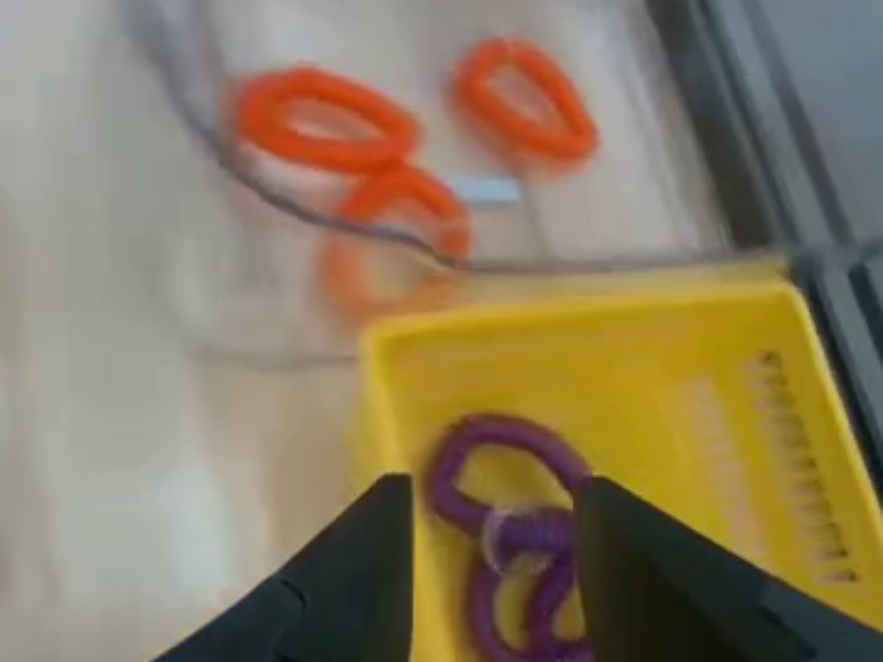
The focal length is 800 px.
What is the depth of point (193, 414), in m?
0.213
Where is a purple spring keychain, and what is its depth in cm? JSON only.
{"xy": [517, 532], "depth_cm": 21.1}
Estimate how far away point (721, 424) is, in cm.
27.0
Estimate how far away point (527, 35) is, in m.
0.309
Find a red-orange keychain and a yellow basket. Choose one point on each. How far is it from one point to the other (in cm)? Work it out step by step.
Red-orange keychain: pixel (303, 87), depth ≈ 24.6 cm
Yellow basket: pixel (675, 377), depth ≈ 27.0 cm
Gap in the image plane ≈ 15.1 cm
Depth gap = 27.0 - 24.6 = 2.4 cm
Straight-line distance = √(gap in the image plane² + depth gap²) = √(15.1² + 2.4²) = 15.3 cm
